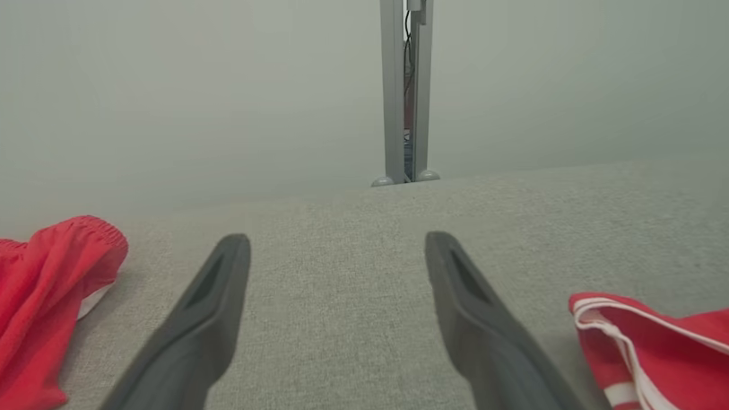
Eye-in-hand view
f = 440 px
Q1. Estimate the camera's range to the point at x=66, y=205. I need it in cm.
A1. 67.8

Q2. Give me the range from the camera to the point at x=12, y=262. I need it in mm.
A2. 272

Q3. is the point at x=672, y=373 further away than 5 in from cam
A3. yes

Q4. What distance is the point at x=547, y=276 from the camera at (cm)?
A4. 27.2

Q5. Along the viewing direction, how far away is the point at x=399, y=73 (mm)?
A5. 643

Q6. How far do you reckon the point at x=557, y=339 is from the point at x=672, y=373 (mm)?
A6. 50

